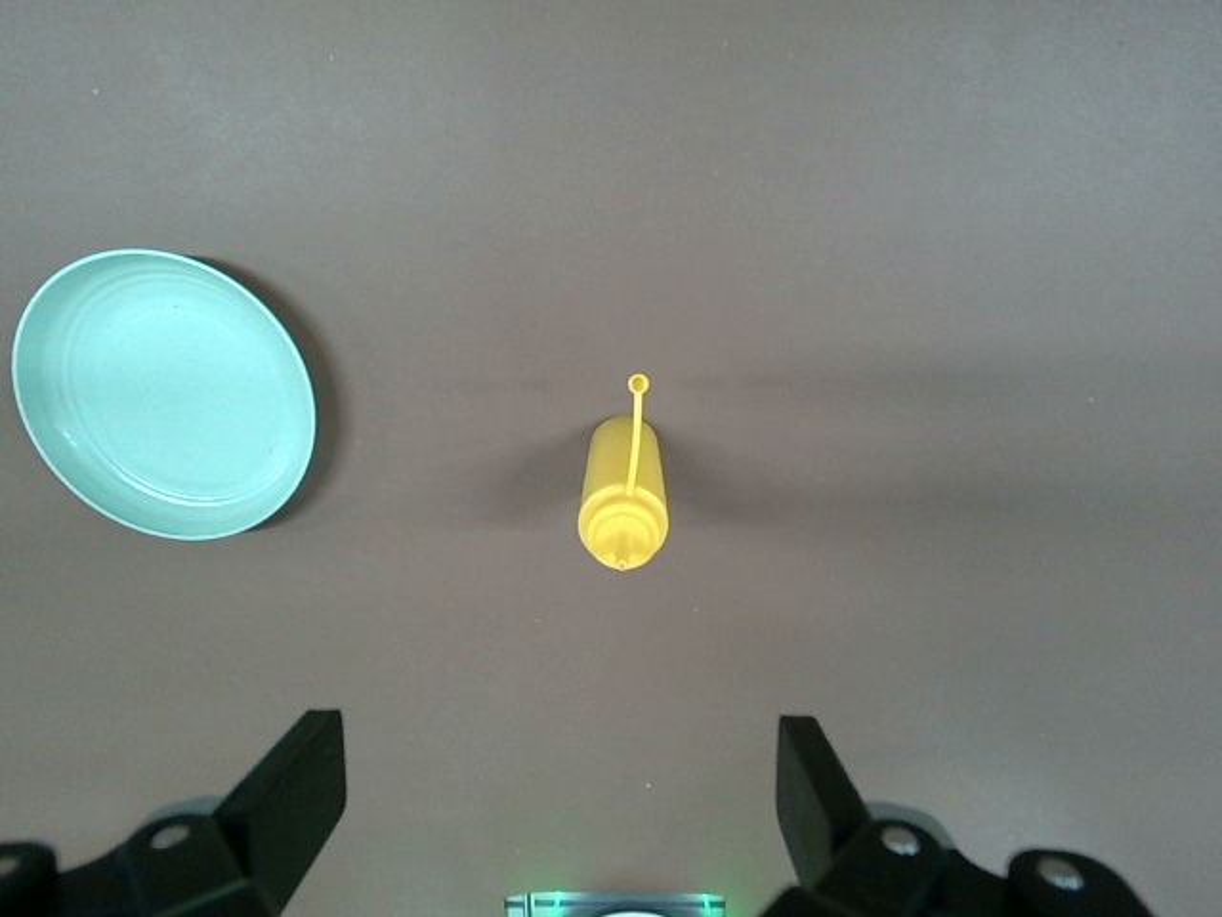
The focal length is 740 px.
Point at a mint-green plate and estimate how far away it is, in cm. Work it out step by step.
Position in the image: (163, 386)
Edge pixels: (29, 304), (299, 484)
Size in the image = √((299 − 29)² + (484 − 304)²) = 324 px
True size ≈ 20.2 cm
Distance from the camera = focal length × true size / size in the image = 740 × 20.2 / 324 = 46.1 cm
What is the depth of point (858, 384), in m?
0.503
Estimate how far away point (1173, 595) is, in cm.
55.2
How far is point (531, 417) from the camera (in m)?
0.514
